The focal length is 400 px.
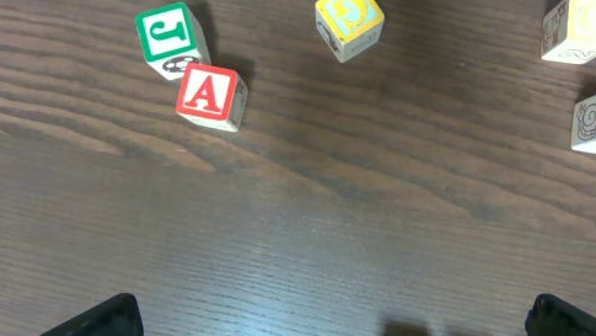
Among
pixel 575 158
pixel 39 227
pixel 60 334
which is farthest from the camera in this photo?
pixel 39 227

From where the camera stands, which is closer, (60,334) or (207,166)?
(60,334)

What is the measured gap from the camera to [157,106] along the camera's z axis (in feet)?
0.864

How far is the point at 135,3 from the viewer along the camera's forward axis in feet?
0.892

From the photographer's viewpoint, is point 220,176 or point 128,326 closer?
point 128,326

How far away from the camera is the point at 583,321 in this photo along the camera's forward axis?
0.231 feet

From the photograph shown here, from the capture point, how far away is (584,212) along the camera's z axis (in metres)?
0.233

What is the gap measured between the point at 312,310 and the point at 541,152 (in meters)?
0.174

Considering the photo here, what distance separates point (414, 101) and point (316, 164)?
0.074 metres

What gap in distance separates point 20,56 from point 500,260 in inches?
13.14

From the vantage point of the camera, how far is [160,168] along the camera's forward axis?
0.259 metres

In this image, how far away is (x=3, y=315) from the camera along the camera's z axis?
0.258m

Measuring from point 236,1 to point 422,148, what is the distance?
15.3 cm

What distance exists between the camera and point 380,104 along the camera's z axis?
0.823 ft

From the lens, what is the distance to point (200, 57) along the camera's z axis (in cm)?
24.1

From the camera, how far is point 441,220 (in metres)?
0.240

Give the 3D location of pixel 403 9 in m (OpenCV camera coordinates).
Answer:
(0.069, -0.103, 0.256)

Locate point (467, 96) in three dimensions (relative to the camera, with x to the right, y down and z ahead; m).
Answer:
(0.108, -0.045, 0.246)

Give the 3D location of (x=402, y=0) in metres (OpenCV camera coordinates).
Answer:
(0.068, -0.109, 0.257)

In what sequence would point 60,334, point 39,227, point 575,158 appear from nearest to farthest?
1. point 60,334
2. point 575,158
3. point 39,227

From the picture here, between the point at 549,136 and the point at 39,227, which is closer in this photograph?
the point at 549,136

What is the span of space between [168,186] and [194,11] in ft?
0.376

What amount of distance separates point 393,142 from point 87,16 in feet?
0.707
